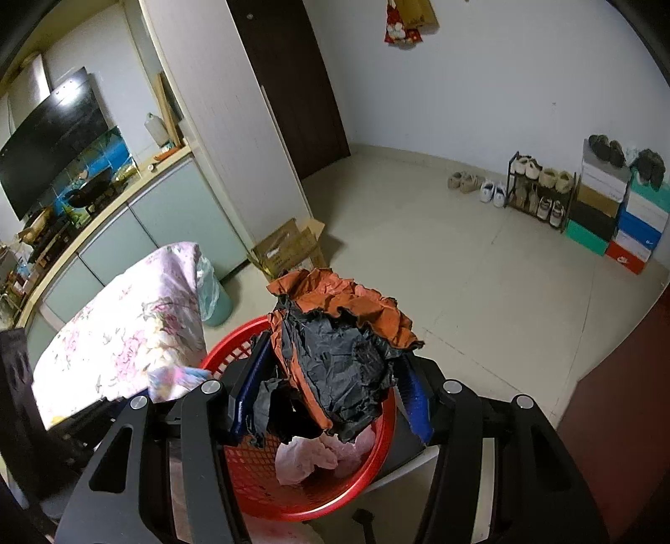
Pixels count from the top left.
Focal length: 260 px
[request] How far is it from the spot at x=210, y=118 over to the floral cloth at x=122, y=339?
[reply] Around 0.815 meters, point to point.
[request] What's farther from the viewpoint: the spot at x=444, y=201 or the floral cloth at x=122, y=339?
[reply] The spot at x=444, y=201, by depth.
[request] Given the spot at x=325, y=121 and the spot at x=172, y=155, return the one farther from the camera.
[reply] The spot at x=325, y=121 is farther.
